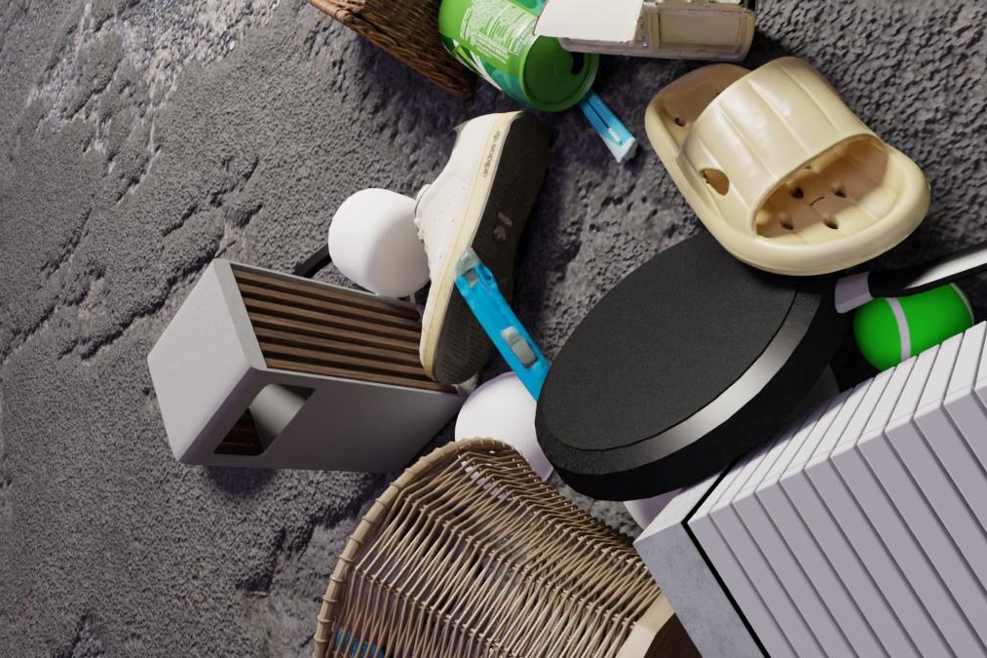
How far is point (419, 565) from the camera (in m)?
0.724
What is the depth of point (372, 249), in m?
0.810
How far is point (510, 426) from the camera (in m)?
0.731
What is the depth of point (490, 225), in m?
0.734
